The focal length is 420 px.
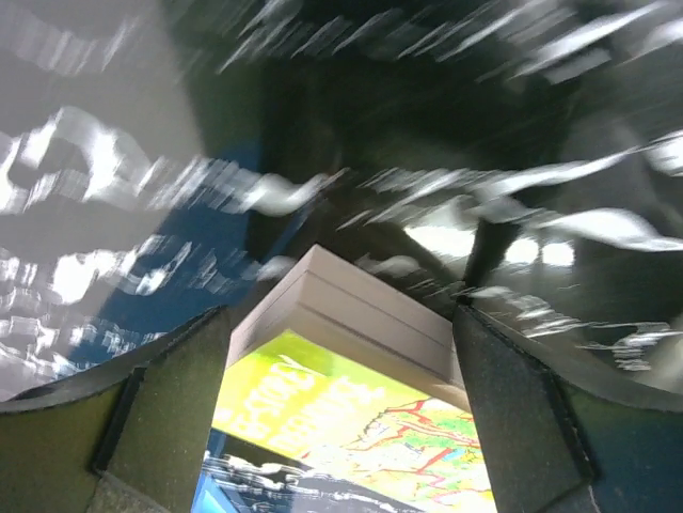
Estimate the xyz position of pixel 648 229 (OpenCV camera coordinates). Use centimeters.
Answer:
(8.1, -0.8, 11.0)

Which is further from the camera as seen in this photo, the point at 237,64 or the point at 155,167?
the point at 155,167

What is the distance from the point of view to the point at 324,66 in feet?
0.312

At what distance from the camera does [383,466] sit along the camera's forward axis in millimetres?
193

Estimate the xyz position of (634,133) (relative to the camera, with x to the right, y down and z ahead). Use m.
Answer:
(0.065, -0.029, 0.094)

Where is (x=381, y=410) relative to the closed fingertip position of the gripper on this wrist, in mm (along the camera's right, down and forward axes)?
(15, 34, 0)

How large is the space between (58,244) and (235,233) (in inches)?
3.16

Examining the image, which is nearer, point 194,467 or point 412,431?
point 194,467

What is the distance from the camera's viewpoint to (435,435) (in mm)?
158

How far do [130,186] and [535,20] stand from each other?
0.398ft

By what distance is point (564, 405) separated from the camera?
7.5 centimetres

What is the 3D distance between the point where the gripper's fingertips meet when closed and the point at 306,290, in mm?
27

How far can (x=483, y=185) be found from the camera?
0.110 meters

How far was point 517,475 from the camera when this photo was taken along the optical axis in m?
0.096

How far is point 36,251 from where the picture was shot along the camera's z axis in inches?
6.69

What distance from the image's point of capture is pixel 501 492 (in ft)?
0.348

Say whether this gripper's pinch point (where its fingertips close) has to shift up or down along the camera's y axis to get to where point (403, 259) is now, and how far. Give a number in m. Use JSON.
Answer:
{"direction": "up", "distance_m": 0.020}

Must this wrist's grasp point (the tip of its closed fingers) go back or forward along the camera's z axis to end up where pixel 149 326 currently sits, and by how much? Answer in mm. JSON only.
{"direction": "forward", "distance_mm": 48}

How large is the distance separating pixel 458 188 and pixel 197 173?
0.076m

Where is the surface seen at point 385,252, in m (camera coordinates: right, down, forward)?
(0.013, -0.003, 0.134)

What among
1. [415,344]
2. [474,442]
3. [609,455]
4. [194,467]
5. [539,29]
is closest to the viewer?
[609,455]

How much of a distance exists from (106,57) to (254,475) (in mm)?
334

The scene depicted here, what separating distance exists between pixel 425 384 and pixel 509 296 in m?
0.040

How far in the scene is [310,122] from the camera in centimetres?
10.6

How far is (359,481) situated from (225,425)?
0.257 feet

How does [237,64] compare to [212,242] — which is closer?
[237,64]

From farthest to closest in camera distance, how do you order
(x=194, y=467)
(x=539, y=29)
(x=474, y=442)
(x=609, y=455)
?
(x=474, y=442), (x=194, y=467), (x=539, y=29), (x=609, y=455)
